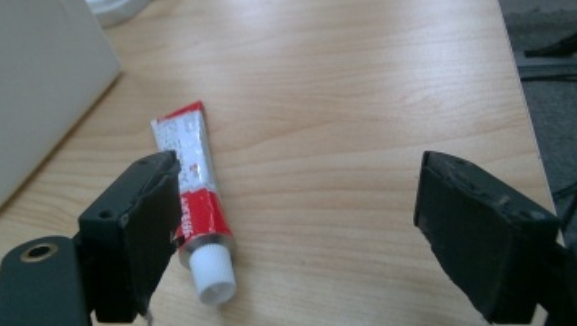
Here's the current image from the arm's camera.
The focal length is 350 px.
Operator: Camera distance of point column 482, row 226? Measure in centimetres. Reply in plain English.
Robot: It's 7 cm away.
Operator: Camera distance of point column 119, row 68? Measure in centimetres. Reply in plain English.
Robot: It's 26 cm away.
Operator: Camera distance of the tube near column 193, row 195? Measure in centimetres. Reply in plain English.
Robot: It's 14 cm away.
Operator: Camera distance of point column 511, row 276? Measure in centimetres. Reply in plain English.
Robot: It's 7 cm away.
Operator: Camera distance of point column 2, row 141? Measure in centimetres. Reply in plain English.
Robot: It's 18 cm away.
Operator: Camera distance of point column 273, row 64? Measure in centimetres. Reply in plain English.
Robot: It's 24 cm away.
